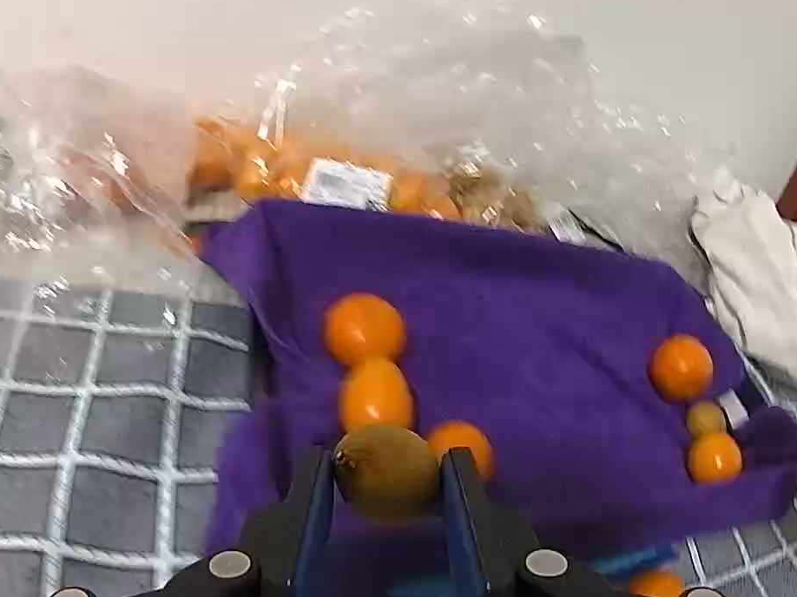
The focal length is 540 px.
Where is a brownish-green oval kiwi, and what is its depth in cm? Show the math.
Pixel: (387, 474)
Opposite edges: (382, 522), (390, 424)
Apparent span = √((390 − 382)² + (522 − 424)²) = 98 px
Physical span ≈ 2.2 cm
Depth = focal length × physical span ÷ apparent span = 540 × 2.2 ÷ 98 = 12.1 cm
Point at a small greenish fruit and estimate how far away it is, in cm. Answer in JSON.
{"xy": [706, 418], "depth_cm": 27.9}
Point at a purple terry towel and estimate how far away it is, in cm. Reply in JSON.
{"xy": [531, 323], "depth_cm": 33.6}
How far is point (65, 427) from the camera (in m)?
0.194
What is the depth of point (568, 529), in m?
0.193
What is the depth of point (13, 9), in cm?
29.6
